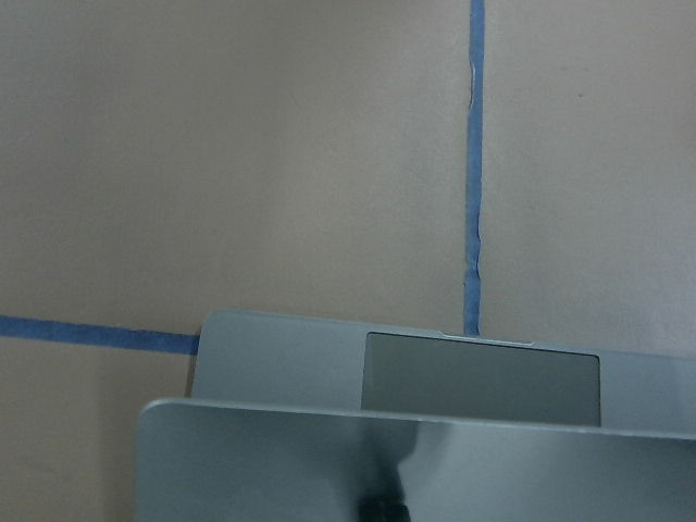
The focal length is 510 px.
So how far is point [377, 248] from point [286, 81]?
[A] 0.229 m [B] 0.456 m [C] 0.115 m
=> C
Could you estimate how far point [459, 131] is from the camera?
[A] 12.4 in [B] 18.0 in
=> A
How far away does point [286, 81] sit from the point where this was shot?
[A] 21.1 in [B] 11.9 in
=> B
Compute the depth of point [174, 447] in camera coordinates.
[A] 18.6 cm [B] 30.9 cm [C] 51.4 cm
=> A
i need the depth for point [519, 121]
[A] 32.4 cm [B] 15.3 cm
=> A
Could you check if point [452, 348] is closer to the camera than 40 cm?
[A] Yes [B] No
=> A
